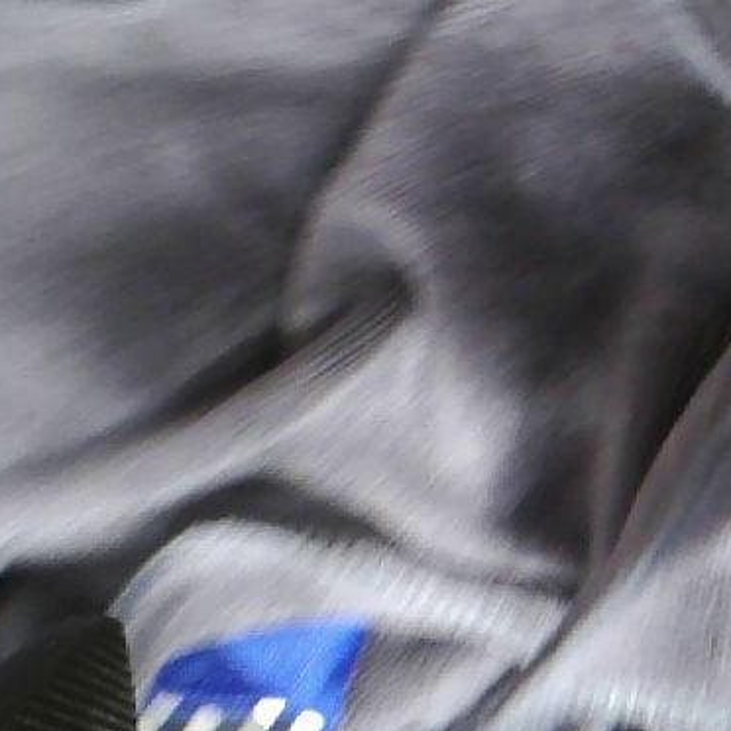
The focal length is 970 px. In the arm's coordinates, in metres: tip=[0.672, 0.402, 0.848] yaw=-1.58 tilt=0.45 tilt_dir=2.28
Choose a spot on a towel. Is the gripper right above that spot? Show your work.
Towel: pixel (535, 354)
Going straight down, the gripper lands at: (634, 402)
Error right in the picture: about -0.018 m
Error up in the picture: about 0.006 m
Picture right, in the arm's axes = (cos(yaw), sin(yaw)) = (cos(-1.58), sin(-1.58)) = (-0.009, -1.000)
Picture up, in the arm's axes = (-sin(yaw), cos(yaw)) = (1.000, -0.009)
Move = error right * picture right + error up * picture up = -0.018 * (-0.009, -1.000) + 0.006 * (1.000, -0.009) = (0.006, 0.018) m
Goal = tip + move = (0.672, 0.402) + (0.006, 0.018) = (0.678, 0.420) m
Length of the move = sqrt(0.006^2 + 0.018^2) = 0.019 m
Lined up (within 0.02 m)? 0.019 < 0.02, so yes
